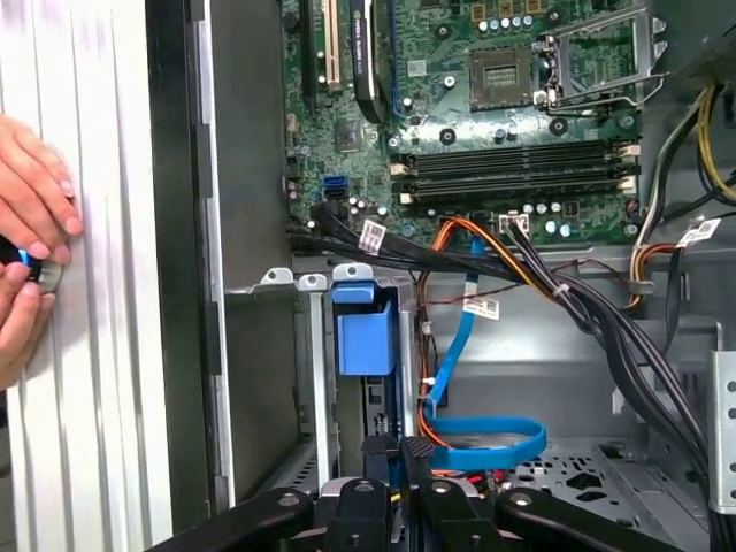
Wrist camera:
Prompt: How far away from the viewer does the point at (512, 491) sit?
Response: 11.1 centimeters.

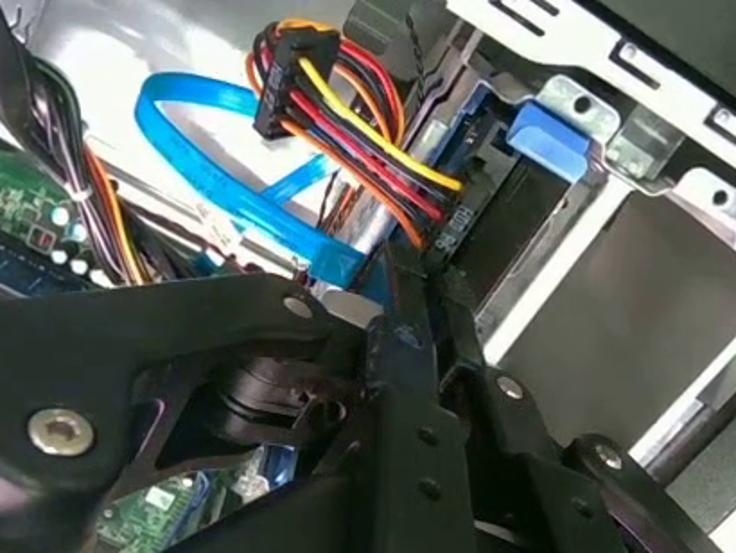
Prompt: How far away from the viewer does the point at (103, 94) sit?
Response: 30.8 centimeters.

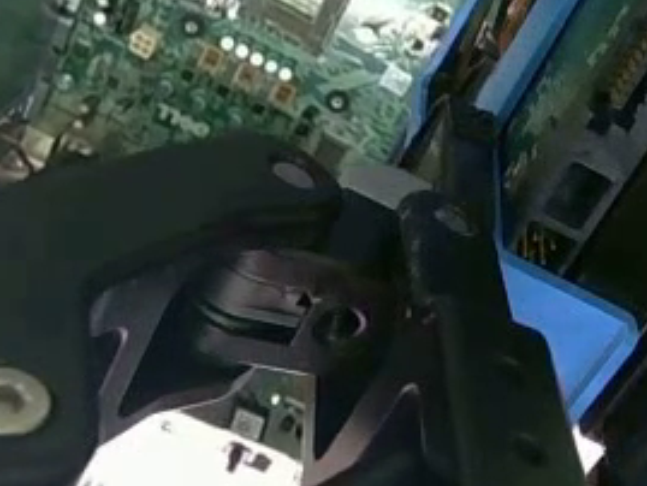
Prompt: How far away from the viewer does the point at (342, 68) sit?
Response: 46.0 centimeters.

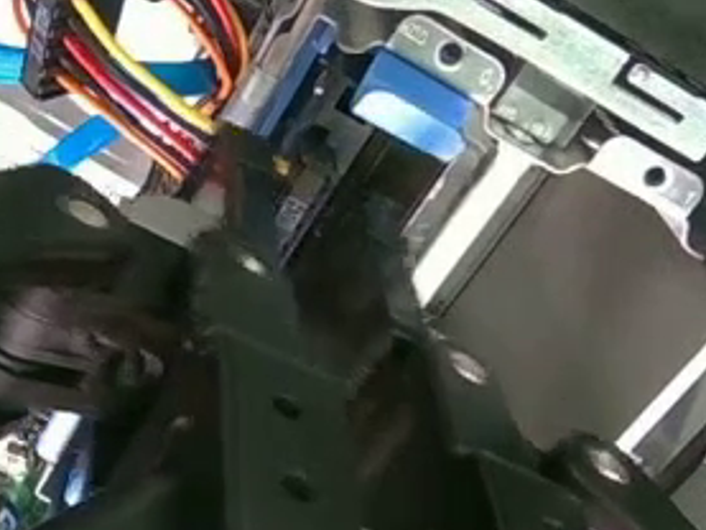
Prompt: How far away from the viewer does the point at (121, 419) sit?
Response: 11.3 centimeters.

